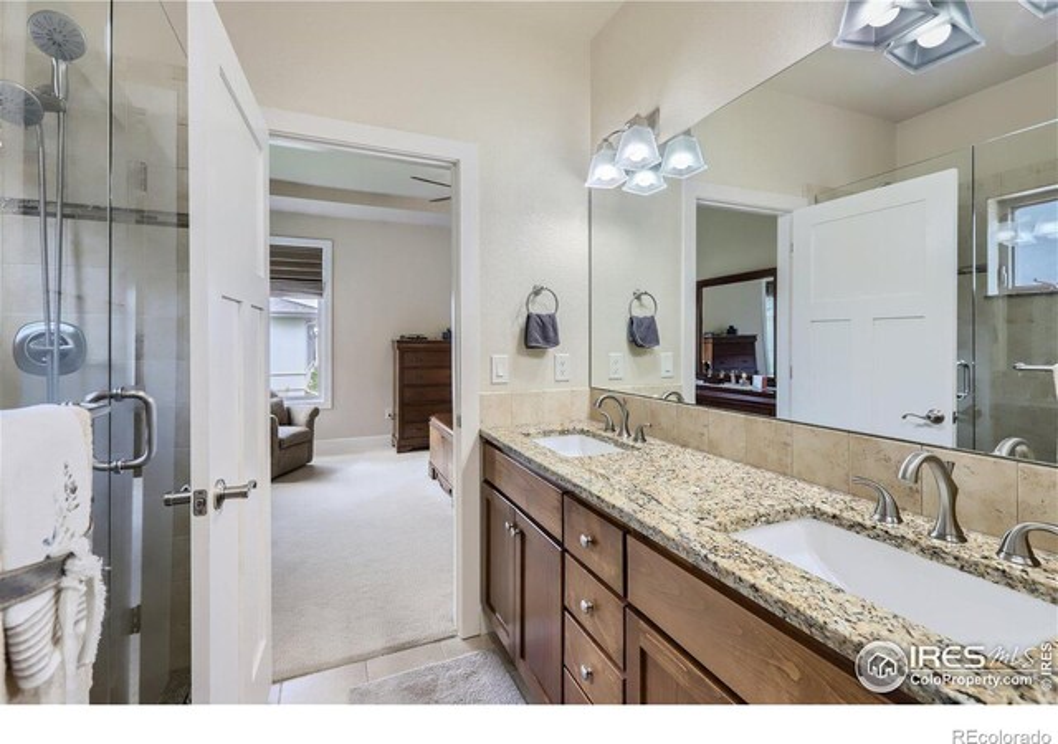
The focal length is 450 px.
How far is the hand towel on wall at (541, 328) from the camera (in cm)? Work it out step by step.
Edge pixels: (541, 313), (541, 350)
Actual size ≈ 17.1 cm
Size in pixels = 350 - 313 = 37 px
Depth = focal length × actual size / size in pixels = 450 × 17.1 / 37 = 208.0 cm
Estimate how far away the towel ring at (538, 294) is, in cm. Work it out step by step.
Edge pixels: (526, 302), (559, 302)
Actual size ≈ 16.0 cm
Size in pixels = 559 - 526 = 33 px
Depth = focal length × actual size / size in pixels = 450 × 16.0 / 33 = 218.2 cm
